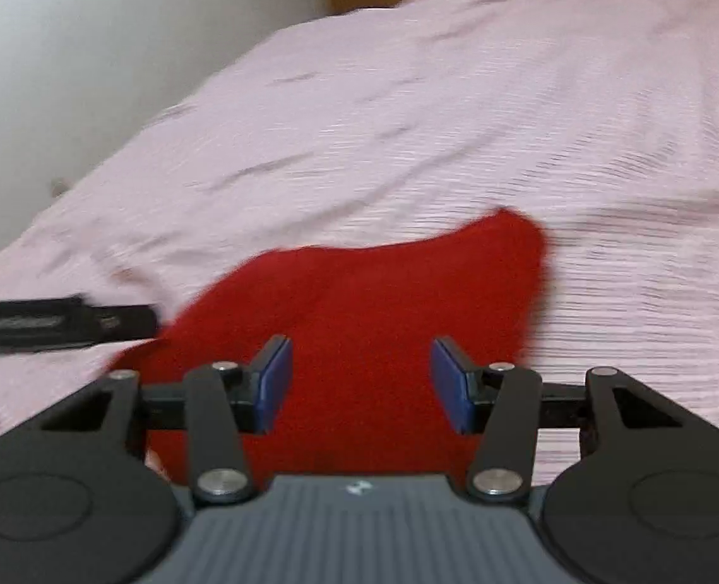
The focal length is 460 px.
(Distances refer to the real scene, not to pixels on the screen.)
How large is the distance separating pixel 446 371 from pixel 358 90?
69.5cm

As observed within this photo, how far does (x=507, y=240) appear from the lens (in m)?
0.338

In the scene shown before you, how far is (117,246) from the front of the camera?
517 mm

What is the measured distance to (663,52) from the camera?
0.543 meters

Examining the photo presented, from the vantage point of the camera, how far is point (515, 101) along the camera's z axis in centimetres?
54.9

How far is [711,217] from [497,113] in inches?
12.16

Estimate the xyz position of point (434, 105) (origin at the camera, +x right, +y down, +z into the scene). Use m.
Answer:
(0.103, -0.252, 0.603)

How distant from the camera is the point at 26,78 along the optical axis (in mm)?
1447

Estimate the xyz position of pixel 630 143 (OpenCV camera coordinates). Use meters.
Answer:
(0.271, -0.139, 0.395)

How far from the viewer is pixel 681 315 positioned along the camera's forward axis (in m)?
0.262

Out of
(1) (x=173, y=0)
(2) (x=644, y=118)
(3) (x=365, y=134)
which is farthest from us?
(1) (x=173, y=0)

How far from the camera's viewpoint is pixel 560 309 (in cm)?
30.1

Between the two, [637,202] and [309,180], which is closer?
[637,202]

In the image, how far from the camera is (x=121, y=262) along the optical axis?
1.620ft

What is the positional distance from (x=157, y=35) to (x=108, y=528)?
257.0cm

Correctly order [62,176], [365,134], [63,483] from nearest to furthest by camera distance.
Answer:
1. [63,483]
2. [365,134]
3. [62,176]

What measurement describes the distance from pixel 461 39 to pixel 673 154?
0.585 metres

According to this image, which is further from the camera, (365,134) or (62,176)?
(62,176)

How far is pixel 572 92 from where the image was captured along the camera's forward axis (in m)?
0.524

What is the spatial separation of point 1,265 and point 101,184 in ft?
0.824

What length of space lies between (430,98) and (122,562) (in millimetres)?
672

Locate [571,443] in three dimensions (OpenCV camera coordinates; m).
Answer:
(0.111, 0.083, 0.224)

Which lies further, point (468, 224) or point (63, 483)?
point (468, 224)
